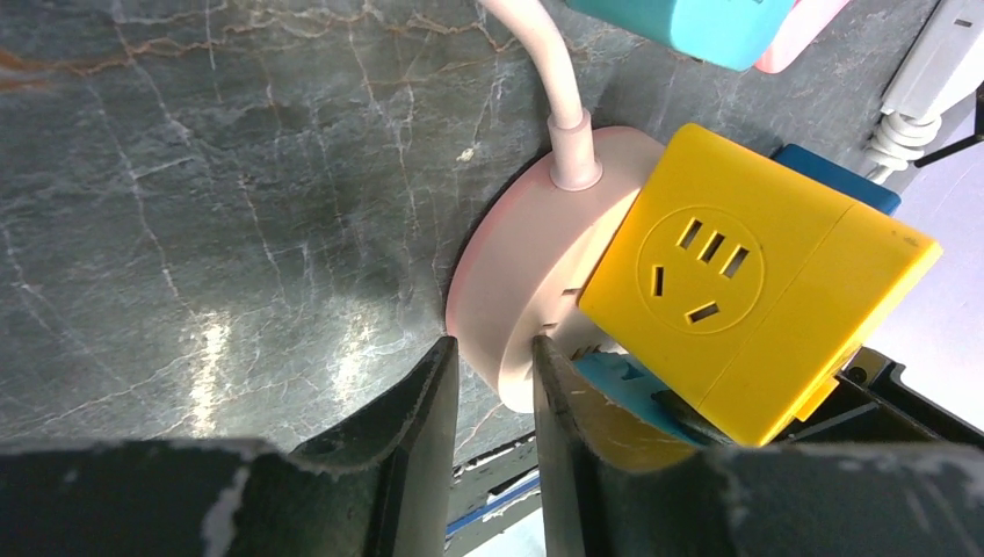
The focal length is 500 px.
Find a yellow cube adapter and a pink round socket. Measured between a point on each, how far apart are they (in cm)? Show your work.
Yellow cube adapter: at (757, 269), depth ≈ 11.5 cm
Pink round socket: at (548, 226), depth ≈ 13.2 cm
Difference in the image plane ≈ 4.8 cm
Depth difference = 13.2 − 11.5 = 1.7 cm
Total distance = √(difference in the image plane² + depth difference²) = √(4.8² + 1.7²) = 5.1 cm
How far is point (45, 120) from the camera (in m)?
0.071
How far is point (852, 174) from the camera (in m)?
0.239
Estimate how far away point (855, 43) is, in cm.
23.7
